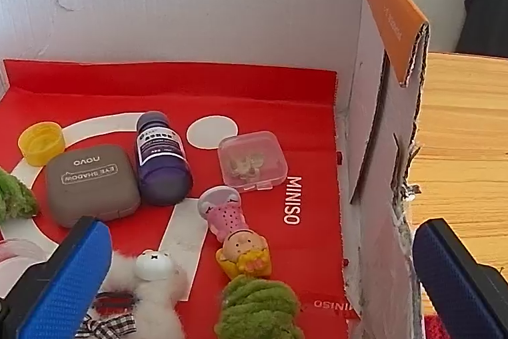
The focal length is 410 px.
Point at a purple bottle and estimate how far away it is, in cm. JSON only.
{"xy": [163, 158], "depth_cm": 19.0}
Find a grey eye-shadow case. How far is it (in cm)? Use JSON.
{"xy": [91, 185], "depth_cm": 17.6}
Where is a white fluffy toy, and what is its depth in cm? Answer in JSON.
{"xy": [147, 318], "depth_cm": 12.2}
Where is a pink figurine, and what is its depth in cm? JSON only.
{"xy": [227, 215], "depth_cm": 16.6}
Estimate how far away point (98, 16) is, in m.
0.231
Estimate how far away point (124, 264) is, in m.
0.153
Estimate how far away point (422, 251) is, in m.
0.094
